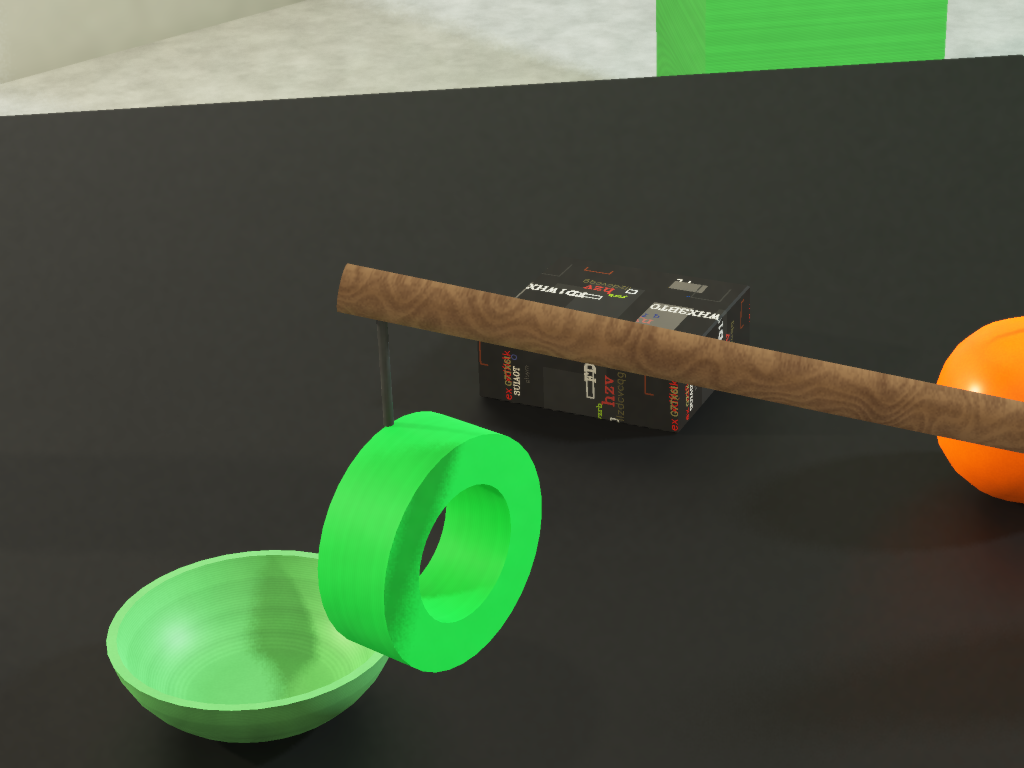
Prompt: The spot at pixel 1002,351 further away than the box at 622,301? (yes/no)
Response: no

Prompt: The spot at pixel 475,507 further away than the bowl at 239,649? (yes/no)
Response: no

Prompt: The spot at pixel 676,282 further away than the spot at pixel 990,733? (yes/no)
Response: yes

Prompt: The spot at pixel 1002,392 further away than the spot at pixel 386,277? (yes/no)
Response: yes

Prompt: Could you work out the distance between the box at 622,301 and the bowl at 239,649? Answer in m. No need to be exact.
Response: approx. 0.24 m

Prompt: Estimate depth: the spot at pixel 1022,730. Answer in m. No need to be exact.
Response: approx. 0.63 m

